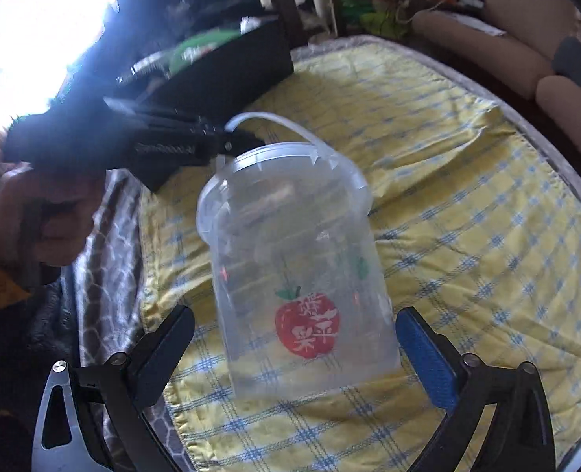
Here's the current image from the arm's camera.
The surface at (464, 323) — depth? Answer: I'd say 0.144 m.
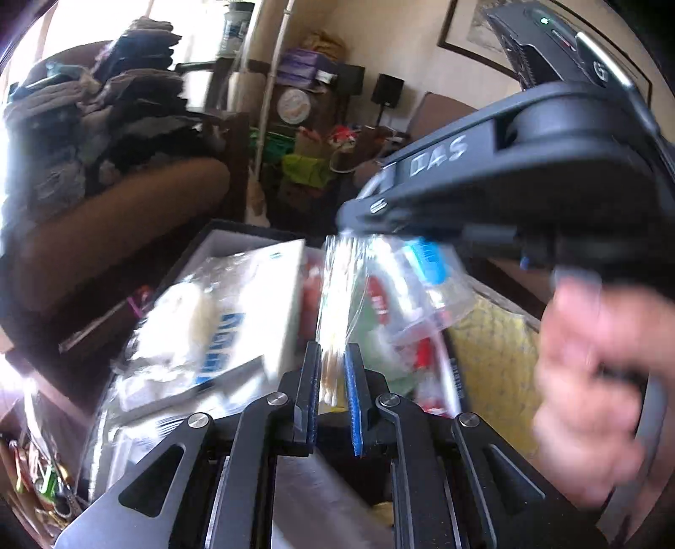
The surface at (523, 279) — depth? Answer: I'd say 0.902 m.
